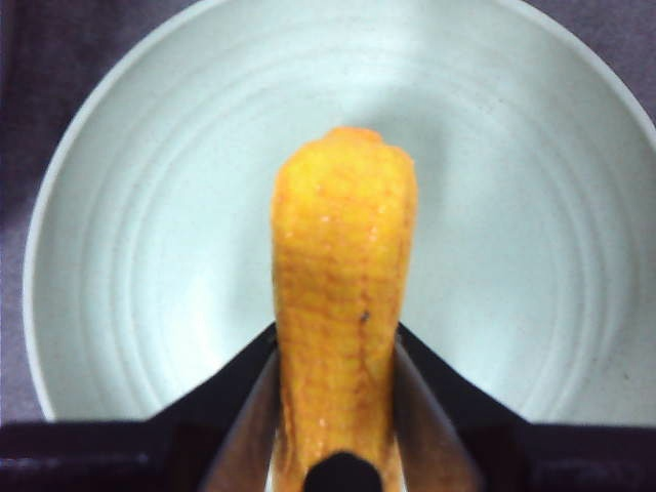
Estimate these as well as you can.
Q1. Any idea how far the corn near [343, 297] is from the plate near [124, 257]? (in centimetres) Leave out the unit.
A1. 9.6

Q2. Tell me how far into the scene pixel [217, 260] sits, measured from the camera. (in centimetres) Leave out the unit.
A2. 16.4

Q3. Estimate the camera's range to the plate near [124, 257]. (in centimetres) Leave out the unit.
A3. 16.1

